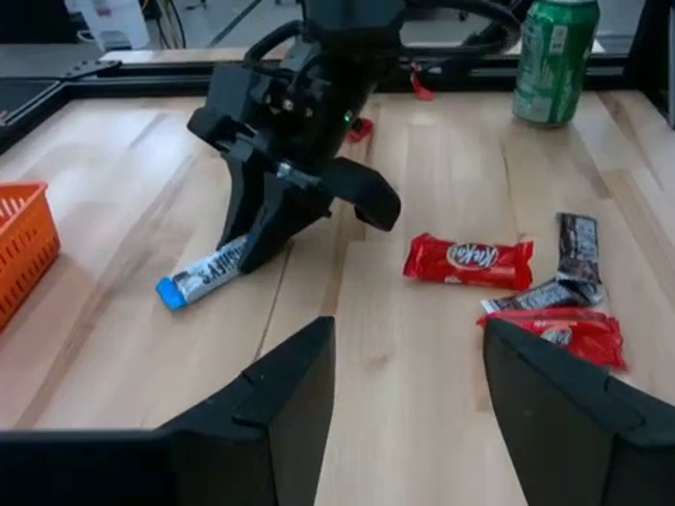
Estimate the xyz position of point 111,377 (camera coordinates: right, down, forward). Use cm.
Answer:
(-14.0, 7.7, 29.1)

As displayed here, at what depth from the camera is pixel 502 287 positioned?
31.1 centimetres

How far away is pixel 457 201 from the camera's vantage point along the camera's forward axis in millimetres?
392

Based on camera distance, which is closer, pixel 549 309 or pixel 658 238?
pixel 549 309

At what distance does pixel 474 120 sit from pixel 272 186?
273mm

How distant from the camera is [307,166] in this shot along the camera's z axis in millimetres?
331

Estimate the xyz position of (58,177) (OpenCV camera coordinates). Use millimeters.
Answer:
(-284, -77, 483)

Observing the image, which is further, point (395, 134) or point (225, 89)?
point (395, 134)

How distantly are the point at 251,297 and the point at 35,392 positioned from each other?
0.460ft

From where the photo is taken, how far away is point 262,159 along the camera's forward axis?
332mm

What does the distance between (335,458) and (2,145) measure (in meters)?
0.524

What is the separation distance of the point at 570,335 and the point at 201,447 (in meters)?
0.266

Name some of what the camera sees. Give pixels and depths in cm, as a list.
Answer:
- red bar (468, 260): 31.3 cm

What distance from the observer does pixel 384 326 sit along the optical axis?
0.978 feet

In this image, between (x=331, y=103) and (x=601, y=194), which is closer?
(x=331, y=103)

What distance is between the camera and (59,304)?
0.345 metres

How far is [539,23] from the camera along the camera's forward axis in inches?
16.27

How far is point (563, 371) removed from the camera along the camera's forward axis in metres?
0.073
